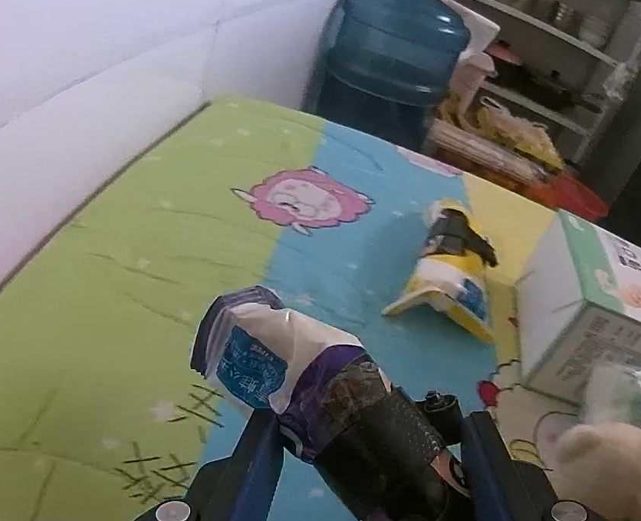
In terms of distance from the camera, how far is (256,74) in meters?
0.548

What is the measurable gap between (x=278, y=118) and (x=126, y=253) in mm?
214

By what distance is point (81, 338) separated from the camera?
19.0 centimetres

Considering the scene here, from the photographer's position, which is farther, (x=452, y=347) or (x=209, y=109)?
(x=209, y=109)

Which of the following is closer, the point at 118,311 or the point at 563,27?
the point at 118,311

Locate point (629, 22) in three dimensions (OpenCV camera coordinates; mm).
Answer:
(1345, -1127, 1617)

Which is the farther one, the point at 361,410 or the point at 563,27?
the point at 563,27

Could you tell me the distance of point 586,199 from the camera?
1.173 m

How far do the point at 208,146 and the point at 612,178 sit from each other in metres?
2.025

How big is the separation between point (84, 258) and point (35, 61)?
0.105 meters

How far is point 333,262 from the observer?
269 mm

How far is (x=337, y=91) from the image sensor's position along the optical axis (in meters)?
0.935

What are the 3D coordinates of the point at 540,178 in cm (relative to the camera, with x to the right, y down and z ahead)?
(48.1, -19.0, 96.3)

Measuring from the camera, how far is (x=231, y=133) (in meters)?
0.362

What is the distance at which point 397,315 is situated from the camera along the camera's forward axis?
0.248 meters

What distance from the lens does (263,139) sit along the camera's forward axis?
1.201 feet

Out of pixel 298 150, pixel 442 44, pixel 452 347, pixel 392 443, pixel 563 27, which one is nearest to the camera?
pixel 392 443

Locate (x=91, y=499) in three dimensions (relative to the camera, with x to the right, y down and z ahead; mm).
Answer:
(-84, 81, 138)

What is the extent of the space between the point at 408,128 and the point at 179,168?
753mm

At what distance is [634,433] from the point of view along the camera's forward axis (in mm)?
139

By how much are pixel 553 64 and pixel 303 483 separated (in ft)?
7.497

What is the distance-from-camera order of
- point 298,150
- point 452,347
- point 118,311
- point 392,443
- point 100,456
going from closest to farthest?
point 392,443 → point 100,456 → point 118,311 → point 452,347 → point 298,150

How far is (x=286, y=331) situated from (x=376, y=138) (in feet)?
1.088
